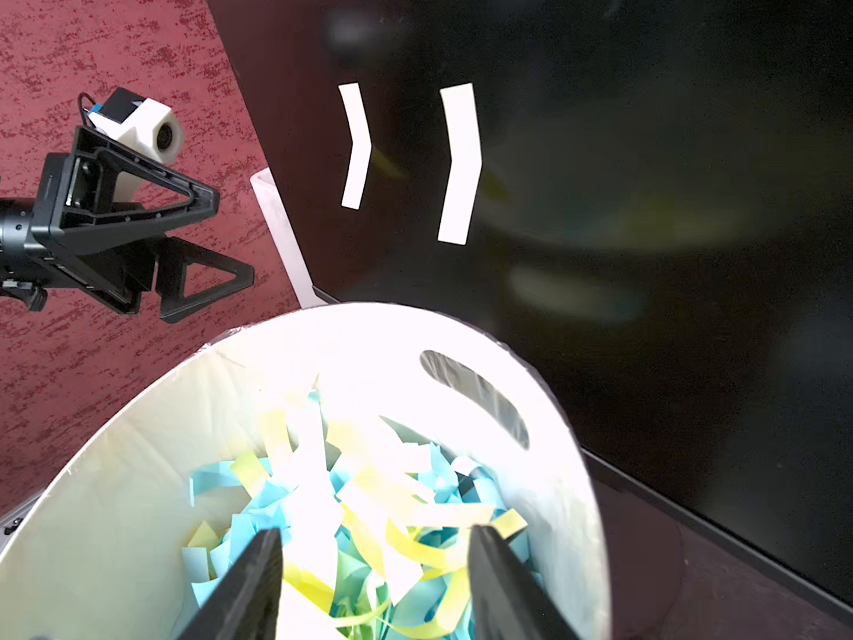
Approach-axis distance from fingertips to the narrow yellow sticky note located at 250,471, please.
165 mm
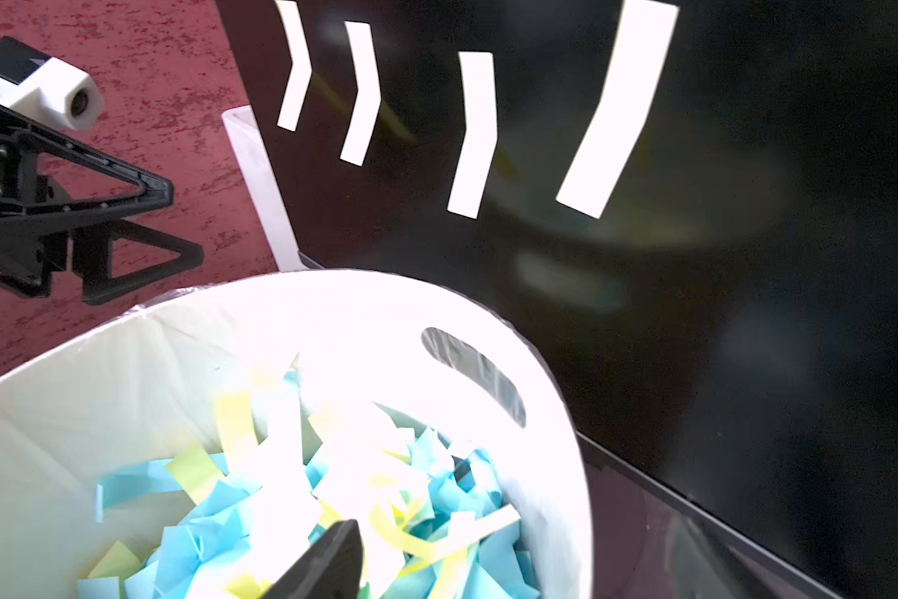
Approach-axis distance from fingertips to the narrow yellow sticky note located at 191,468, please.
120 mm
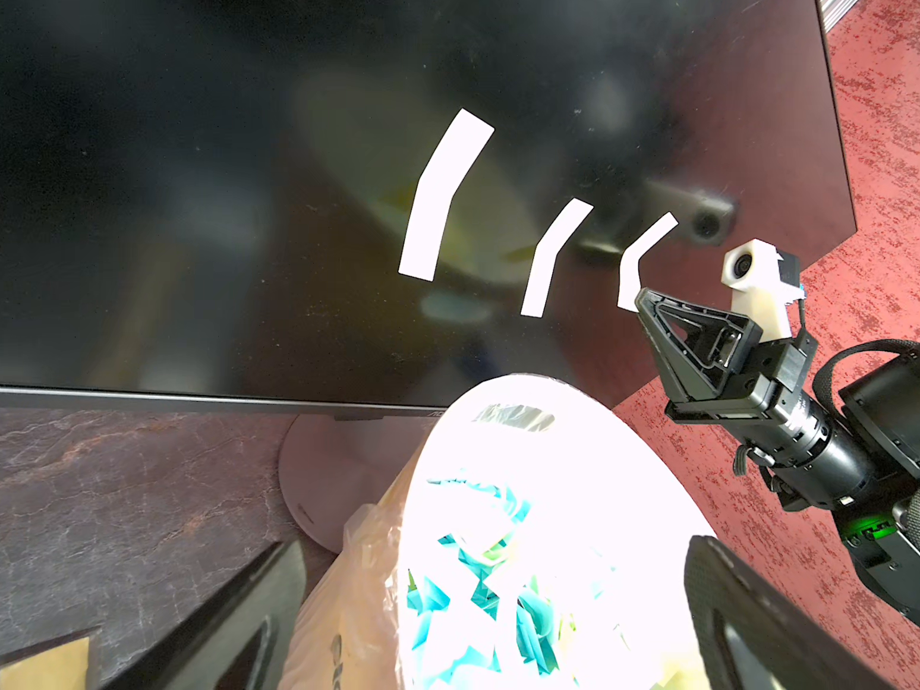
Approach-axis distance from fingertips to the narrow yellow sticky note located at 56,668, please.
79 mm
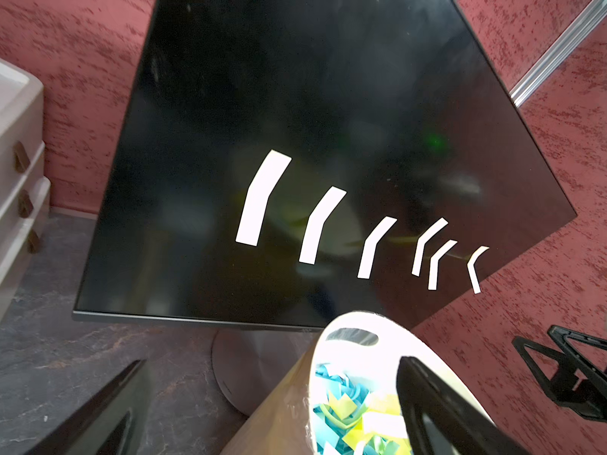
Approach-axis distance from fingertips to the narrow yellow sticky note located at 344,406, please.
117 mm
